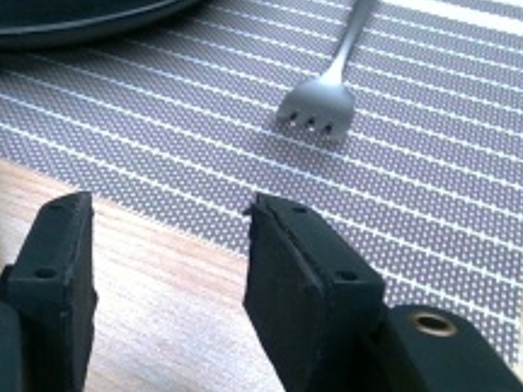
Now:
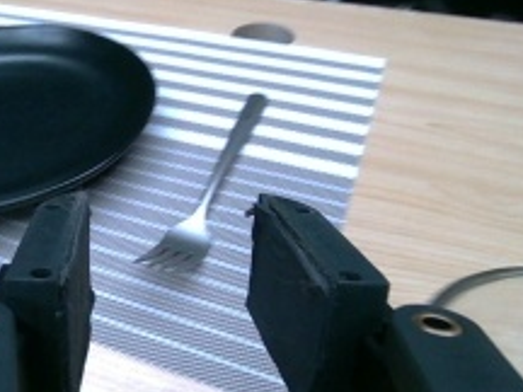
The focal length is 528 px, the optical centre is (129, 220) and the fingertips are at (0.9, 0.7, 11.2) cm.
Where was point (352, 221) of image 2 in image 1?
out of view
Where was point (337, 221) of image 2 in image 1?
out of view
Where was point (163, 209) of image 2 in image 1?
[280, 63]
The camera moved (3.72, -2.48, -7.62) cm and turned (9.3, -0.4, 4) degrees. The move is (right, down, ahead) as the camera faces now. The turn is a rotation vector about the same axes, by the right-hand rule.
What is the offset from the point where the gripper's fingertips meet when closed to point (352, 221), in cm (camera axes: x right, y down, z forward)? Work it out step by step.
In image 1: out of view, so can't triangulate
Depth ≈ 26.9 cm
Right of the camera = (x − centre x) × depth / focal length = (352 − 129) × 26.9 / 528 = 11.4 cm
Down from the camera = (y − centre y) × depth / focal length = (221 − 220) × 26.9 / 528 = 0.1 cm
From the fingertips = (right, down, depth) − fingertips = (11.4, 0.1, 26.9) − (0.9, 0.7, 11.2) = (10.5, -0.6, 15.7) cm
Between the fingers? no
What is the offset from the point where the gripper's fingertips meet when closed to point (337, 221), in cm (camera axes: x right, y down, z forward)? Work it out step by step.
In image 1: out of view, so can't triangulate
Depth ≈ 27.0 cm
Right of the camera = (x − centre x) × depth / focal length = (337 − 129) × 27.0 / 528 = 10.6 cm
Down from the camera = (y − centre y) × depth / focal length = (221 − 220) × 27.0 / 528 = 0.1 cm
From the fingertips = (right, down, depth) − fingertips = (10.6, 0.1, 27.0) − (0.9, 0.7, 11.2) = (9.7, -0.6, 15.8) cm
Between the fingers? no
